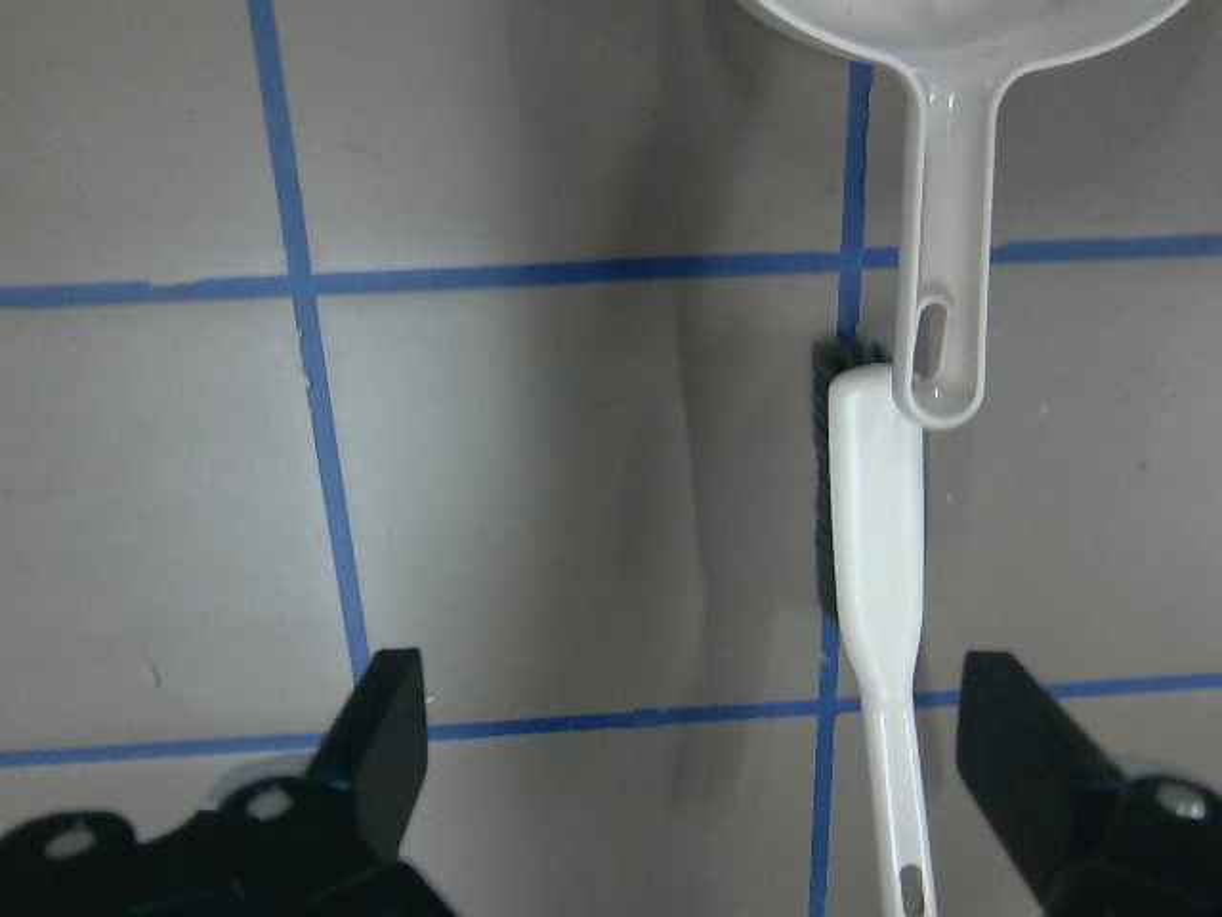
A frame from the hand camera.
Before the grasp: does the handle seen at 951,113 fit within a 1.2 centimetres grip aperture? no
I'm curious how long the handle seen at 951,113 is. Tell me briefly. Approximately 12.3 centimetres.
